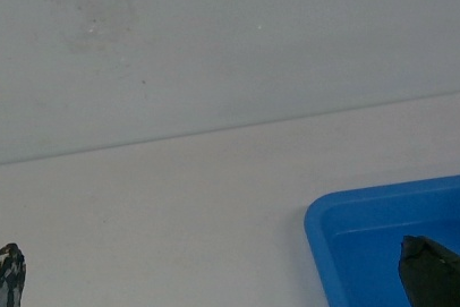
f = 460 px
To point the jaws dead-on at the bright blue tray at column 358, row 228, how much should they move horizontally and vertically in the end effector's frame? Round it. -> 15 cm to the right / 19 cm down
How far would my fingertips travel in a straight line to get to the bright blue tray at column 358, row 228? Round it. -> approx 34 cm
